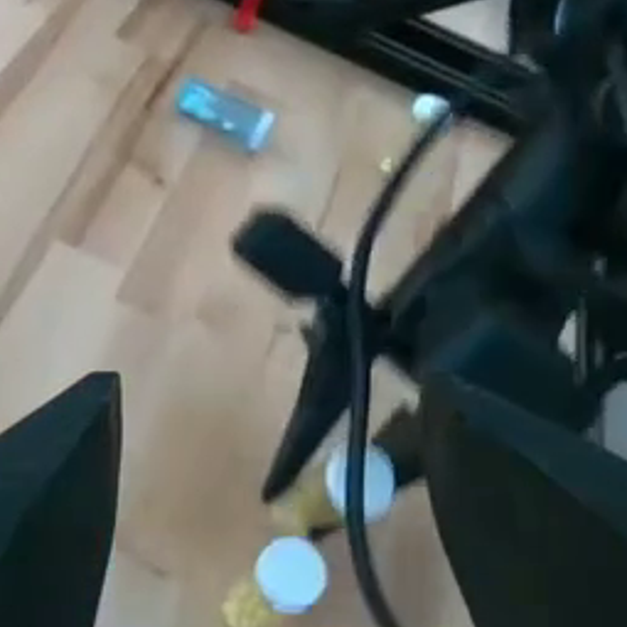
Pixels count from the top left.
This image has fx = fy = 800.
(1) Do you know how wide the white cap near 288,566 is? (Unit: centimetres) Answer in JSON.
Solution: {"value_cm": 2.7}
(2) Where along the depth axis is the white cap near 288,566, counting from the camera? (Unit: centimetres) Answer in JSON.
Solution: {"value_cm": 30.4}
